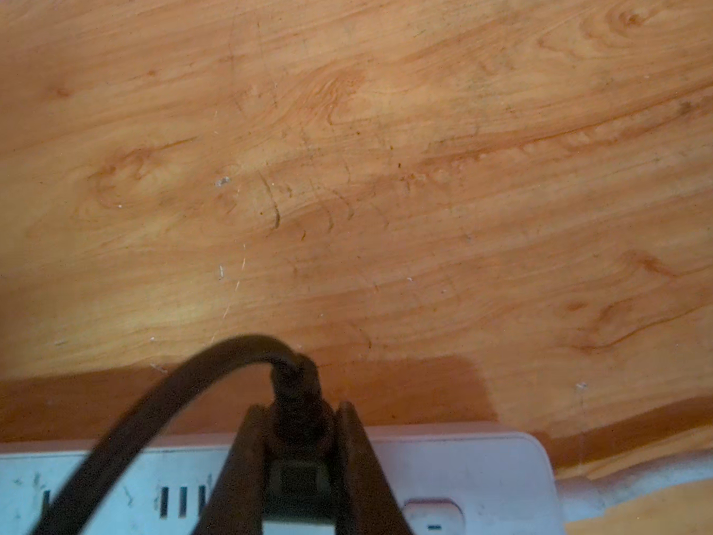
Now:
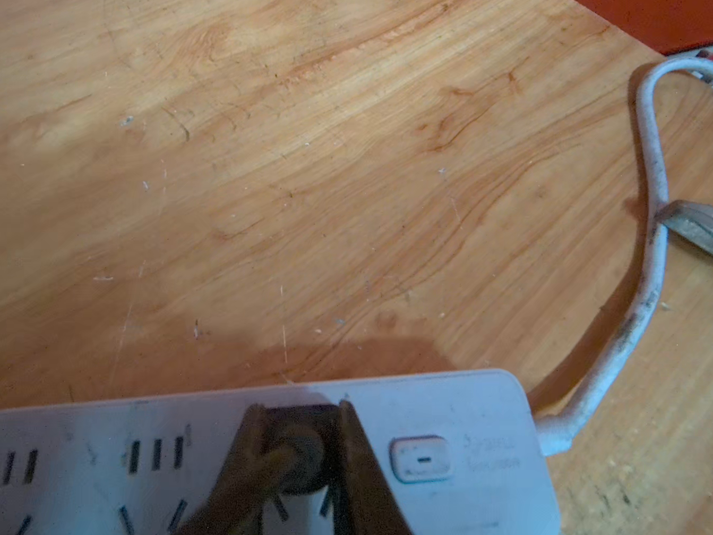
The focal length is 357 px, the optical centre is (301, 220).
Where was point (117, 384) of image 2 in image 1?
hidden
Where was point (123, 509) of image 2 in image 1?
moved
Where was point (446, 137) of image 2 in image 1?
[606, 335]
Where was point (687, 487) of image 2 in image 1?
out of view
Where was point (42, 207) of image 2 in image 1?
[125, 264]
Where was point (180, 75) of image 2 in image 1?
[290, 135]
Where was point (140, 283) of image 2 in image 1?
hidden
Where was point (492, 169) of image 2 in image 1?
[664, 415]
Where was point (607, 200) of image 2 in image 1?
out of view
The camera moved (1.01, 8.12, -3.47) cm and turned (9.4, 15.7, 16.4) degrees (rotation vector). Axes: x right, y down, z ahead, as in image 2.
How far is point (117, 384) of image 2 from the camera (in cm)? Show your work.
Same point in image 1: hidden, so can't triangulate
Depth by eye ≈ 14.0 cm
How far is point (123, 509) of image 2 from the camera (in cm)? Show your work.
Same point in image 1: it moved, so can't triangulate
Depth by eye ≈ 10.2 cm
